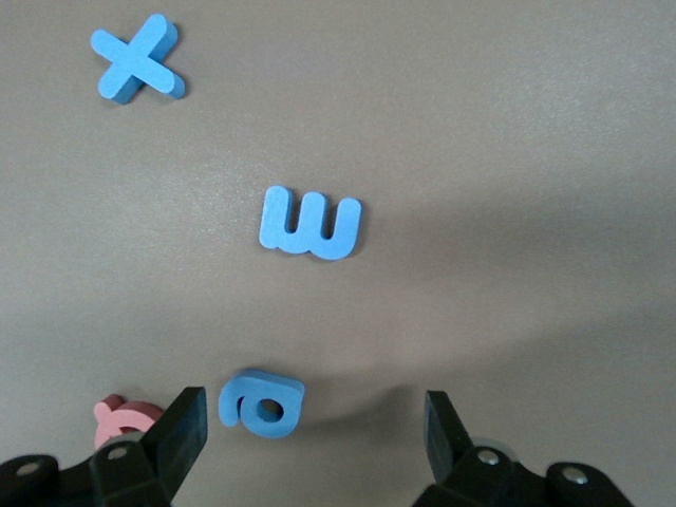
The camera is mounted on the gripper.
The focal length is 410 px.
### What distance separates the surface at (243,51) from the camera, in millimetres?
approx. 158 mm

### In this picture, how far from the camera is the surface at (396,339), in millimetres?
approx. 164 mm

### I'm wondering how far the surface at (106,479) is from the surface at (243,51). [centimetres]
approx. 14.7 cm

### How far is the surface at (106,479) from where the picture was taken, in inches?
approx. 3.8 in

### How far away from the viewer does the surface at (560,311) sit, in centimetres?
approx. 15.7 cm

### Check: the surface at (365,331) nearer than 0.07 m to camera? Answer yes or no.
no

